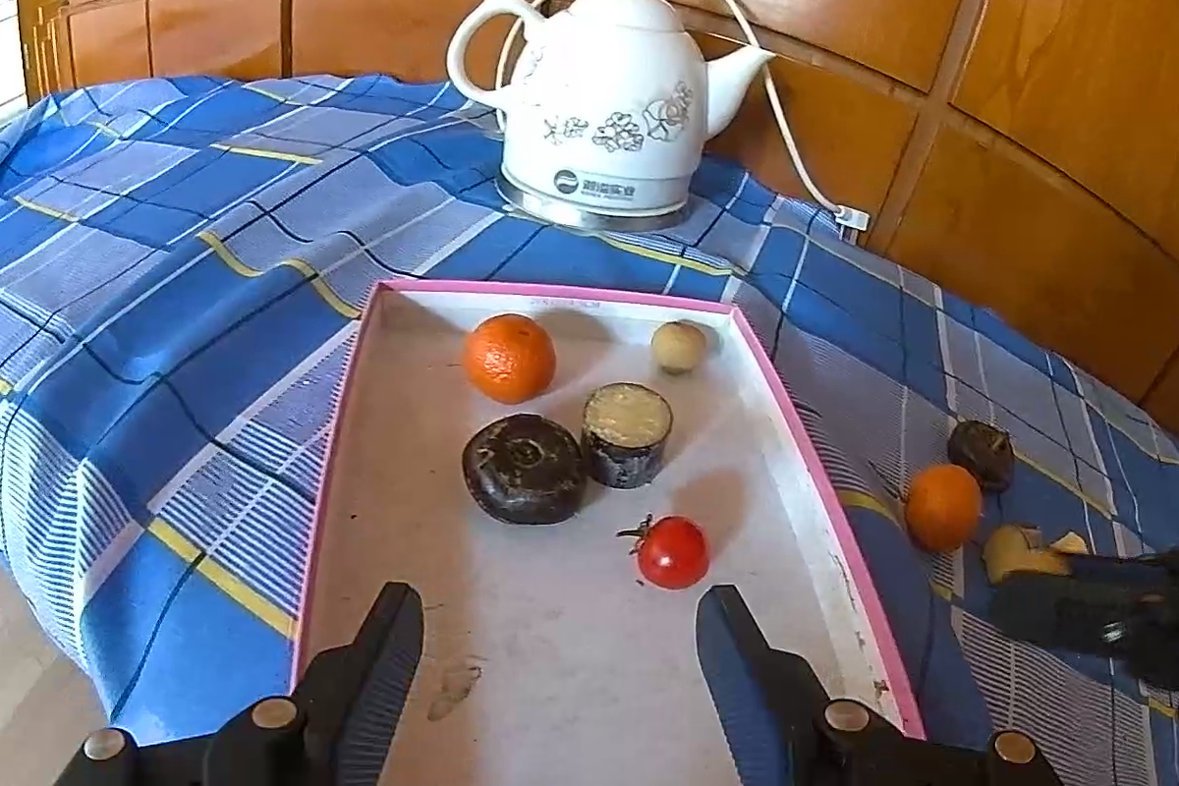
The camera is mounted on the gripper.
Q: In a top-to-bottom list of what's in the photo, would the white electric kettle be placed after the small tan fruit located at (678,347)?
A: no
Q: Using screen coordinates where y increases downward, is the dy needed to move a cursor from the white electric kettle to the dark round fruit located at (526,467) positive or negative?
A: positive
